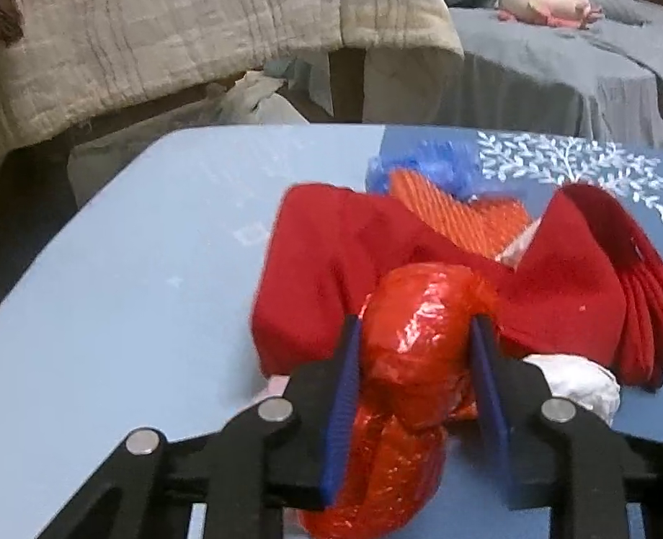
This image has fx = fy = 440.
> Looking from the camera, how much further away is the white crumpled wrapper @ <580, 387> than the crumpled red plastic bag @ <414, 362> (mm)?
approximately 40 mm
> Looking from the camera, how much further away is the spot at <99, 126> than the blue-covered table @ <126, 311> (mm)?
approximately 1700 mm
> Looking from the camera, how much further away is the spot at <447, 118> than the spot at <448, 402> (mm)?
approximately 986 mm
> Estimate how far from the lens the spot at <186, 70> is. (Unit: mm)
approximately 544 mm
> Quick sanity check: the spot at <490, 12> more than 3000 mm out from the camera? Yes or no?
no
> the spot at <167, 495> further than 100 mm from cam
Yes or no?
no
